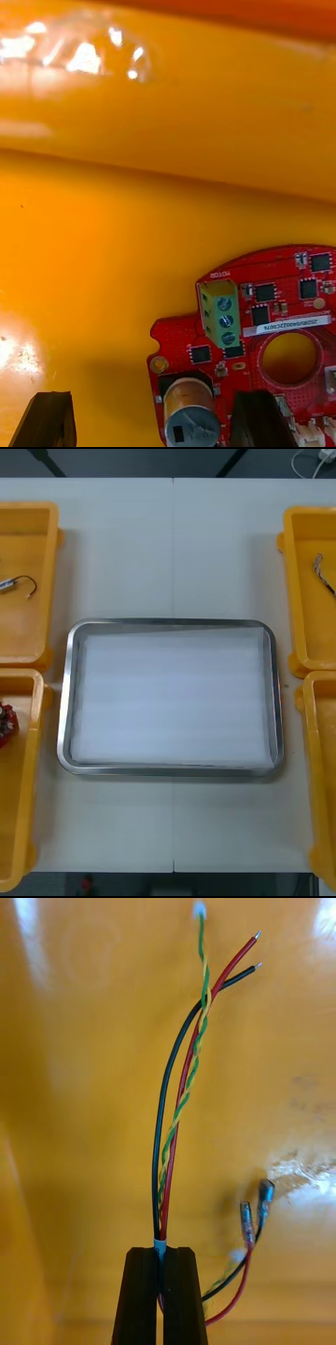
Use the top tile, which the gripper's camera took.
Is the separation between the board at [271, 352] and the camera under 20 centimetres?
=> Yes.
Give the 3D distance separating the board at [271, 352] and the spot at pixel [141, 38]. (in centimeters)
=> It comes to 10.8 centimetres.
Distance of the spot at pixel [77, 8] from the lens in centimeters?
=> The camera is 3.4 centimetres from the spot at pixel [77, 8].
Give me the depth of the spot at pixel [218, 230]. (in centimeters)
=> I'd estimate 10.8 centimetres.
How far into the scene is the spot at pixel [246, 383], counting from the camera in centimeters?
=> It's about 11.5 centimetres away.
